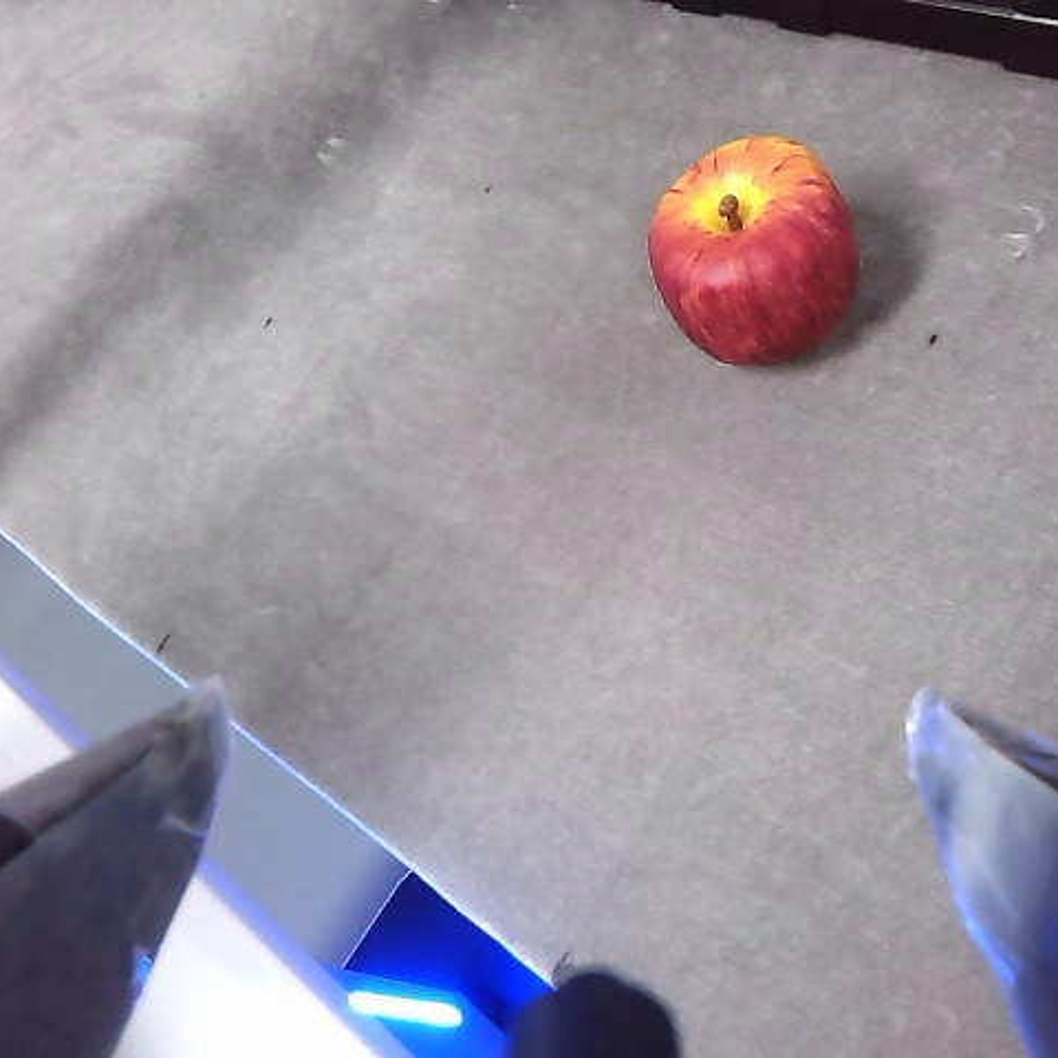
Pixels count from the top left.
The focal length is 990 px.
### For the apple at 752,247, is its width over 10 centimetres? Reply YES or NO.
NO

### please estimate depth for the apple at 752,247
Give it in cm. Answer in a sentence.
The depth is 31.9 centimetres.

